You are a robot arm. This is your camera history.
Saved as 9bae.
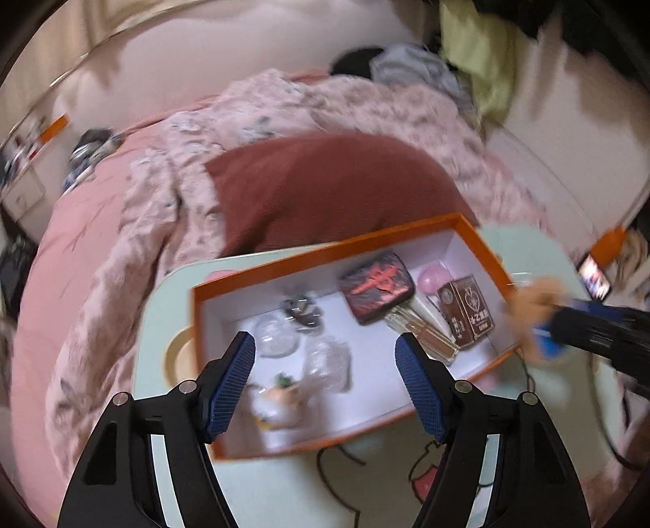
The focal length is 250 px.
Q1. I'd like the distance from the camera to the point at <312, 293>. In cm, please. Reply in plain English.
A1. From where the picture was taken, the point at <312, 293> is about 22.4cm away.

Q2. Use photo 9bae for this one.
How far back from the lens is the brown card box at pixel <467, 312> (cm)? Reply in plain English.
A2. In camera coordinates, the brown card box at pixel <467, 312> has a depth of 19.1cm.

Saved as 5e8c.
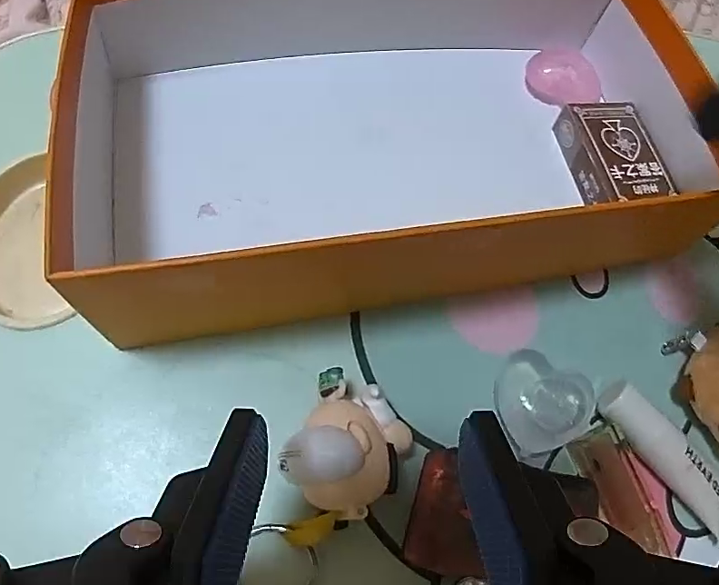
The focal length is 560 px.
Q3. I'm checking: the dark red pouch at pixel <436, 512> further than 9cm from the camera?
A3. yes

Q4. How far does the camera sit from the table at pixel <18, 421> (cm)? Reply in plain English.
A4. The estimated depth of the table at pixel <18, 421> from the camera is 16.5cm.

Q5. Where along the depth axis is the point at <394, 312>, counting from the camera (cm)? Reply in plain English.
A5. The range from the camera to the point at <394, 312> is 19.5cm.

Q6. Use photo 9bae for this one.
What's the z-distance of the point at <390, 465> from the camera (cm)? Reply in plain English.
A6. The camera is separated from the point at <390, 465> by 14.5cm.

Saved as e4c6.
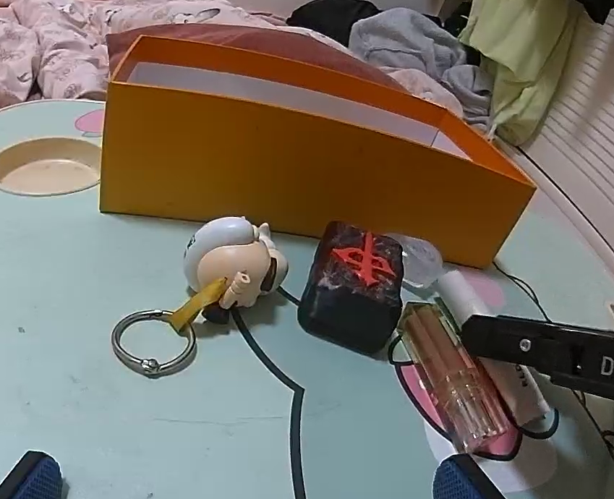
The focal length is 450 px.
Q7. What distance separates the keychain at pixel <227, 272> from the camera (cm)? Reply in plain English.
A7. From the viewpoint of this photo, the keychain at pixel <227, 272> is 15.5cm away.

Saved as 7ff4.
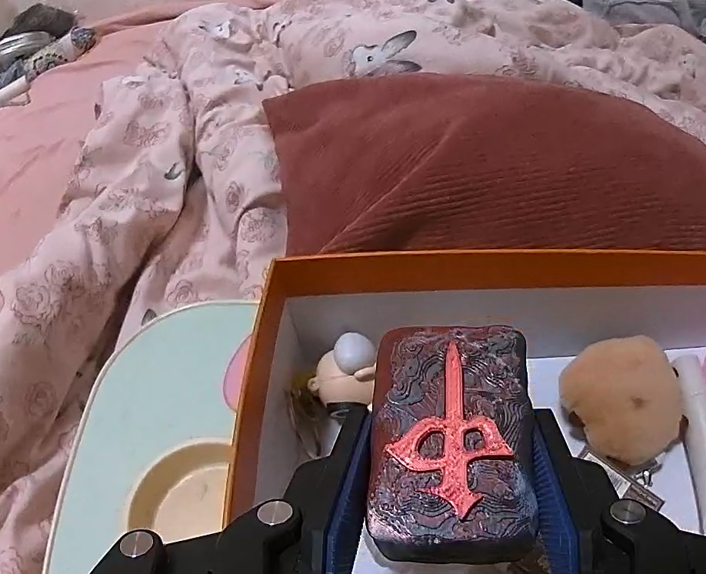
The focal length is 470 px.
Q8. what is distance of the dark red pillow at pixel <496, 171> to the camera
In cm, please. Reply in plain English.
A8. From the viewpoint of this photo, the dark red pillow at pixel <496, 171> is 22.0cm away.

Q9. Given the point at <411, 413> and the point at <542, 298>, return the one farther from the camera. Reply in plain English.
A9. Between the point at <411, 413> and the point at <542, 298>, the more distant from the lens is the point at <542, 298>.

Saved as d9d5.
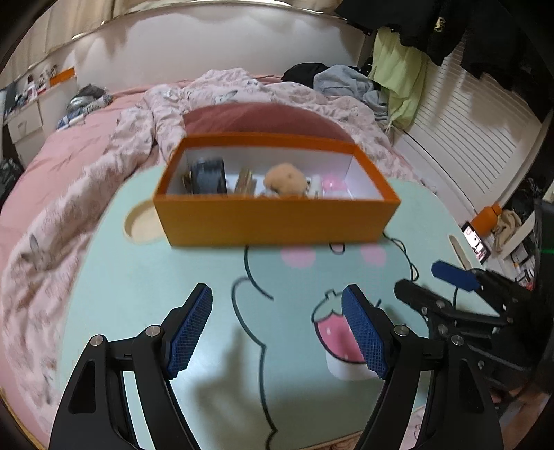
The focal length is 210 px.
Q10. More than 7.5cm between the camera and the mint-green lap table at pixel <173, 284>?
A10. yes

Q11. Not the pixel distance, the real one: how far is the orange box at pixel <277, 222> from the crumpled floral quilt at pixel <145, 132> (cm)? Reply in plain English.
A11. The Euclidean distance from the orange box at pixel <277, 222> to the crumpled floral quilt at pixel <145, 132> measures 51.6cm.

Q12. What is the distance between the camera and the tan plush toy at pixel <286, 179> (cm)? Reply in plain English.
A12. From where the picture was taken, the tan plush toy at pixel <286, 179> is about 24.9cm away.

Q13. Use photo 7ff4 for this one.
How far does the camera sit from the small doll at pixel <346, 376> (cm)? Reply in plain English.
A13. The distance from the camera to the small doll at pixel <346, 376> is 17.5cm.

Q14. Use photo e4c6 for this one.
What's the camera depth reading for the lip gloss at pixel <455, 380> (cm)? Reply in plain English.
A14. The camera is separated from the lip gloss at pixel <455, 380> by 16.1cm.

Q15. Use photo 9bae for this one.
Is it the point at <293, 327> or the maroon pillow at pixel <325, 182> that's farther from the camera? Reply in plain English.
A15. Between the maroon pillow at pixel <325, 182> and the point at <293, 327>, the one that lies farther from the camera is the maroon pillow at pixel <325, 182>.

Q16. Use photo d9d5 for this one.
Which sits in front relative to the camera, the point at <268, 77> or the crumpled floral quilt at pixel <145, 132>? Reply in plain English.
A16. In the comparison between the point at <268, 77> and the crumpled floral quilt at pixel <145, 132>, the closer to the camera is the crumpled floral quilt at pixel <145, 132>.

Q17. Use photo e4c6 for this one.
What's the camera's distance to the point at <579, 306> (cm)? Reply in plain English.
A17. The camera is separated from the point at <579, 306> by 30.1cm.

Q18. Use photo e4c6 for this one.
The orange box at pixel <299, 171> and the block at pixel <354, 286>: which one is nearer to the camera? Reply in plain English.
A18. Weighing the orange box at pixel <299, 171> against the block at pixel <354, 286> for camera distance, the nearer is the block.

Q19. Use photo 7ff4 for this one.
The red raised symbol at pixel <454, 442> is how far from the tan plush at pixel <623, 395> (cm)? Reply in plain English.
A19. The tan plush at pixel <623, 395> and the red raised symbol at pixel <454, 442> sit about 9.5cm from each other.

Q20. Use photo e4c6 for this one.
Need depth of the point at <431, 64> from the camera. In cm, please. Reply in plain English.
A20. Looking through the camera, the point at <431, 64> is about 109.8cm away.

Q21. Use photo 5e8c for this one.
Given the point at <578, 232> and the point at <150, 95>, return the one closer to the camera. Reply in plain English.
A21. Measured from the camera, the closer of the point at <578, 232> and the point at <150, 95> is the point at <578, 232>.

